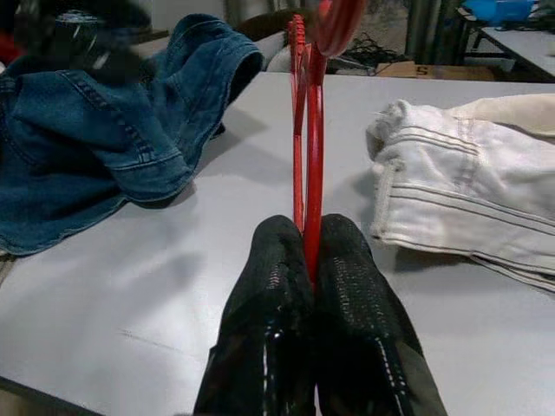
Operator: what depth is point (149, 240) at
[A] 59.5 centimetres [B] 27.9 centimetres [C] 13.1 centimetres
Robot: [B]
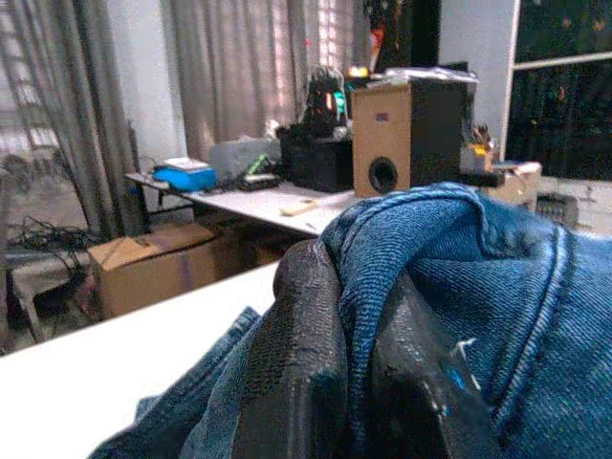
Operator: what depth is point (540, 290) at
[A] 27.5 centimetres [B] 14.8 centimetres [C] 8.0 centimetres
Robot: [C]
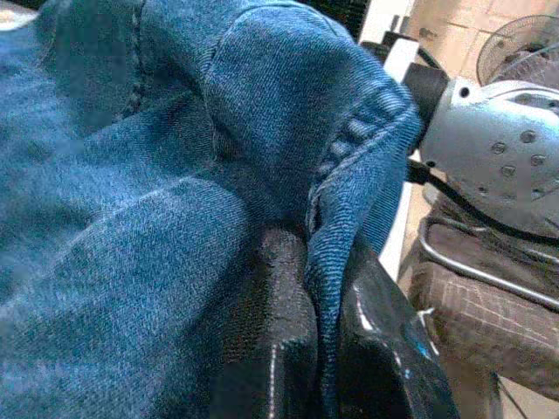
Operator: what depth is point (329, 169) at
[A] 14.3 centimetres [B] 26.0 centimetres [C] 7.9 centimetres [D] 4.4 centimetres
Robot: [C]
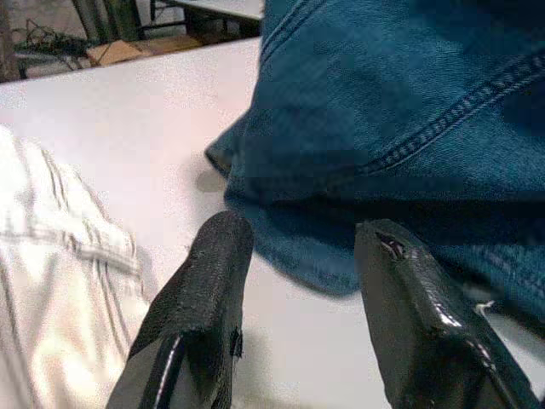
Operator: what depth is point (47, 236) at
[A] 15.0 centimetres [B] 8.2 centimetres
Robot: [A]
